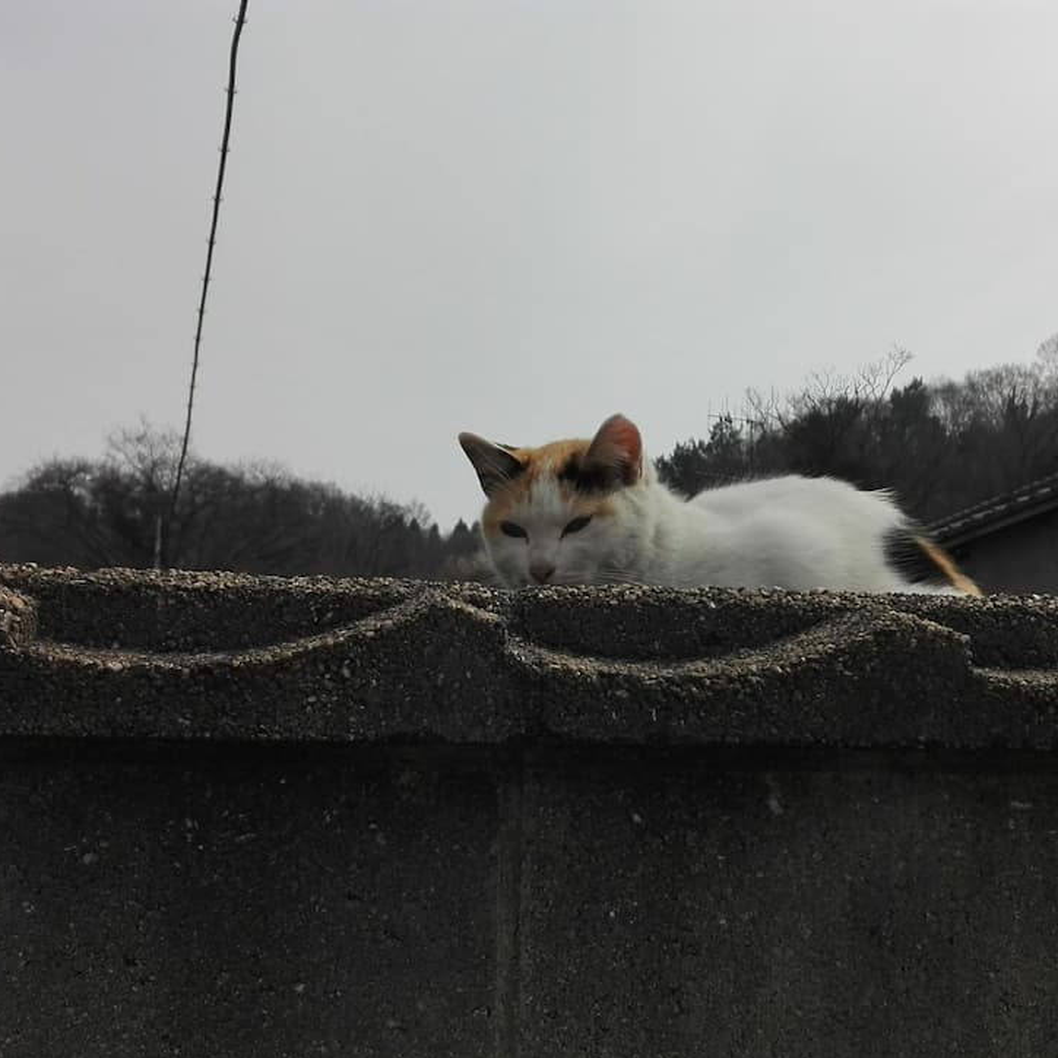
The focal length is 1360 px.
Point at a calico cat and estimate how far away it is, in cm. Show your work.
Location: (697, 532)
Edge pixels: (487, 497), (978, 588)
Apparent size = sqrt((978 - 487)**2 + (588 - 497)**2) = 499 px
Actual size ~ 28.0 cm
Depth = focal length * actual size / apparent size = 1360 * 28.0 / 499 = 76.3 cm
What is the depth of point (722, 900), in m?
0.583
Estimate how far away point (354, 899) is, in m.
0.573
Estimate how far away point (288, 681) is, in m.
0.563
